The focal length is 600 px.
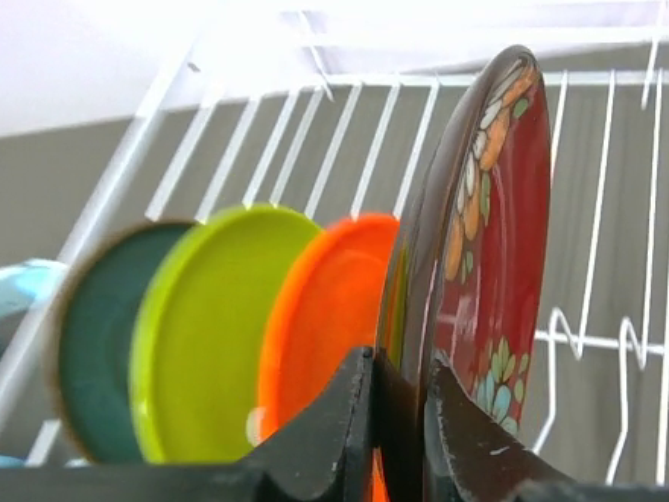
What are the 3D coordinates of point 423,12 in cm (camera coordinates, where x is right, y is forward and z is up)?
(6.4, 42.5, 16.8)

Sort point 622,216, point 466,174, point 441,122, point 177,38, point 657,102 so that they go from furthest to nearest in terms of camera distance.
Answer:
point 177,38, point 441,122, point 657,102, point 622,216, point 466,174

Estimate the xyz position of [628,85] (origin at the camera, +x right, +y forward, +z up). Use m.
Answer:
(0.204, 0.399, 0.115)

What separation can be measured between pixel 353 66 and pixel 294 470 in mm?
434

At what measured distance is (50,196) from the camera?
1.736 feet

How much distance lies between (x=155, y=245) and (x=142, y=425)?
0.104 m

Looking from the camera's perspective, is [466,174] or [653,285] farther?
[653,285]

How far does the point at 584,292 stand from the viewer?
331 mm

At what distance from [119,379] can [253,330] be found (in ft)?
0.240

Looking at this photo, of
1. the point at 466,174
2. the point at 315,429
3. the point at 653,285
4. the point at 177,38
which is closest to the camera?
the point at 315,429

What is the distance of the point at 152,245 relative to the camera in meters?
0.302

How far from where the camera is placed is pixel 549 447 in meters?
0.295

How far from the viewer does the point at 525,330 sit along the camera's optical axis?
202mm

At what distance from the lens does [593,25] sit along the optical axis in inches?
16.04

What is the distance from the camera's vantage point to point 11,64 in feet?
1.709

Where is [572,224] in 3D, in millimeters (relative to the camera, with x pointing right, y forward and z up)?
(148, 358, 17)

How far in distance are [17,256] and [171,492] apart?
1.734ft

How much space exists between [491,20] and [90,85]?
0.337 m

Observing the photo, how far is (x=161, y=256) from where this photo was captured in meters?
0.305

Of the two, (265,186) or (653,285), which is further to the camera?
(265,186)

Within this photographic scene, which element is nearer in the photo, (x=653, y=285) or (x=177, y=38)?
(x=653, y=285)

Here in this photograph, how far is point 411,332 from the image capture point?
10.6cm

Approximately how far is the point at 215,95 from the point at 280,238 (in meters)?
0.281
